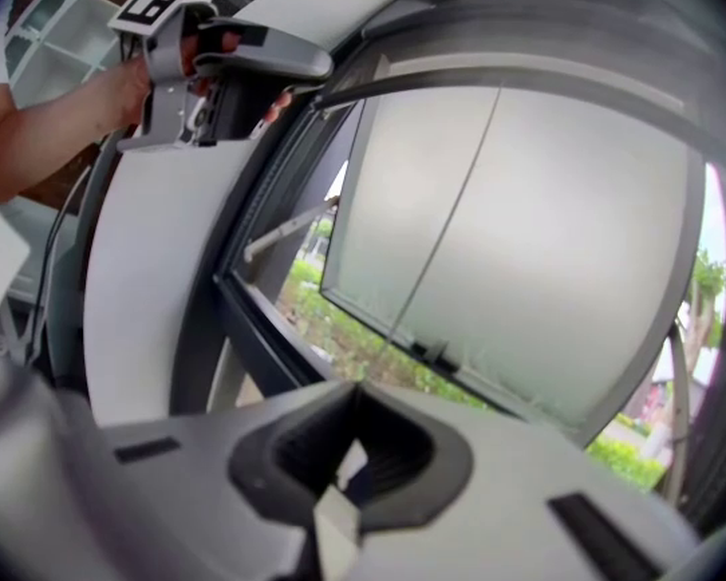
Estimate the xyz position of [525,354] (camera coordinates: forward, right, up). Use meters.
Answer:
(0.337, 0.329, -0.130)

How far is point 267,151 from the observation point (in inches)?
14.67

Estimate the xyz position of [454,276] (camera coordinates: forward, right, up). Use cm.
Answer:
(41.7, 20.0, 3.0)

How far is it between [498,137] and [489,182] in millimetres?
107

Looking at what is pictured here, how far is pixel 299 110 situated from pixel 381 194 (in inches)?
11.66

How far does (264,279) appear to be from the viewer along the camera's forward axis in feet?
1.76

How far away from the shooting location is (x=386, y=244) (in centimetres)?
51.5

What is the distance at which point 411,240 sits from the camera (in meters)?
0.47

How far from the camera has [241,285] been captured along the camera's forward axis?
1.193 feet

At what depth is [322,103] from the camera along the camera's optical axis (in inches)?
13.49

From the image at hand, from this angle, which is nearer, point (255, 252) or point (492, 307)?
point (492, 307)

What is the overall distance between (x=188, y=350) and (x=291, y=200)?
48.3cm

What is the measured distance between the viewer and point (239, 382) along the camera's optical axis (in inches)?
23.75

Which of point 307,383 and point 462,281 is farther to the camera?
point 462,281

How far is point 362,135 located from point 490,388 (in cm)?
70.8

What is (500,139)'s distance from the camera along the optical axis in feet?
1.02

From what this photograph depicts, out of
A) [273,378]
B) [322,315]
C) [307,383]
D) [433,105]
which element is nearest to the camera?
[307,383]

